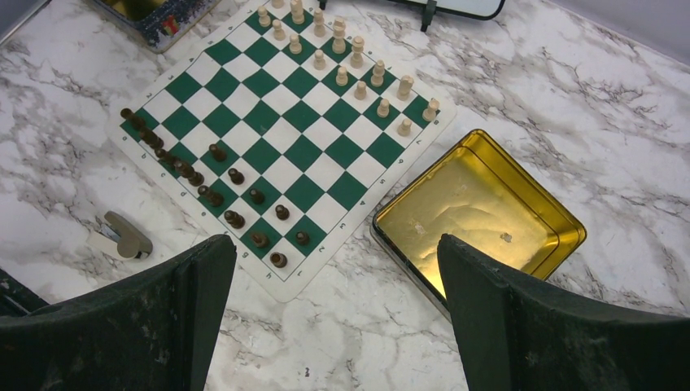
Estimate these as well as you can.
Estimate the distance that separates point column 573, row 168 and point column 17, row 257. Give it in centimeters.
68.7 centimeters
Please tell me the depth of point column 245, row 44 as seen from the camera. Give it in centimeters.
49.0 centimeters
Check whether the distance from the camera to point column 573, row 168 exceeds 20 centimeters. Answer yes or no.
Yes
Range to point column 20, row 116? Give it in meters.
0.456 meters
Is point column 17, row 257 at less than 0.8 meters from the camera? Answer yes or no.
Yes
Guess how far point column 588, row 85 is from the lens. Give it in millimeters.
487 millimeters
